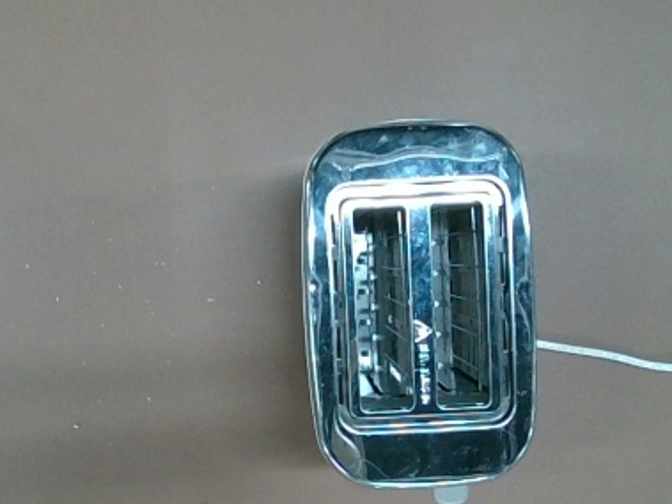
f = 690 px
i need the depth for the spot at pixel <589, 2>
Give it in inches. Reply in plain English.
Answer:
The spot at pixel <589, 2> lies at roughly 25.9 in from the camera.
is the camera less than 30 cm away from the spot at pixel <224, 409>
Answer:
No
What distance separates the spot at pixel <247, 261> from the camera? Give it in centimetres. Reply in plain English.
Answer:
The z-distance from the camera to the spot at pixel <247, 261> is 63.6 cm.
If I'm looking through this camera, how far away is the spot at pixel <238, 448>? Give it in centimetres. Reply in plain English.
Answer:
Seen from the camera, the spot at pixel <238, 448> lies at a depth of 63.5 cm.
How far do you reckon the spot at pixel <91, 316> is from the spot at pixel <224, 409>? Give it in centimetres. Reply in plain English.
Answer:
The Euclidean distance from the spot at pixel <91, 316> to the spot at pixel <224, 409> measures 15.2 cm.
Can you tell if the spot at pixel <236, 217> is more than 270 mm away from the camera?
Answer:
Yes
